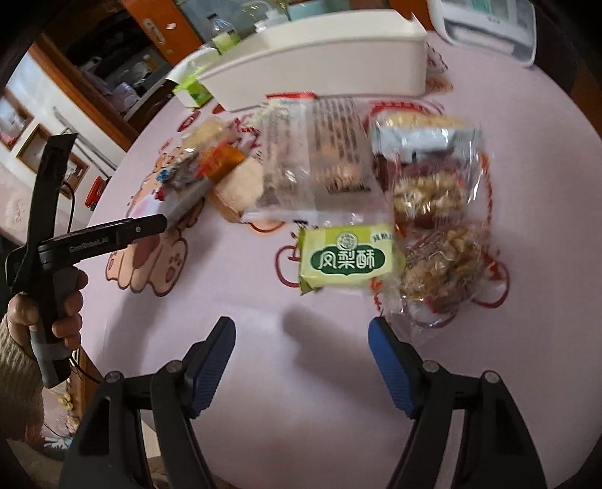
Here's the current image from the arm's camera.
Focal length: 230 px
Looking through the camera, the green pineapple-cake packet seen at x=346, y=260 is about 5.3 inches away.
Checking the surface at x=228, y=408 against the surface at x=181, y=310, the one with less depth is the surface at x=228, y=408.
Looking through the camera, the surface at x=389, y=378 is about 3.2 inches away.
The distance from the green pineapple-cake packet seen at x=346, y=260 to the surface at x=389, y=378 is 2.9 inches.
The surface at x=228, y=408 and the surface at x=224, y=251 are 5.2 inches apart.
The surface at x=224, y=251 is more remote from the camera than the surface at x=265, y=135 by 1.4 inches.
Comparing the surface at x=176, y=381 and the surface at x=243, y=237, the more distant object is the surface at x=243, y=237.
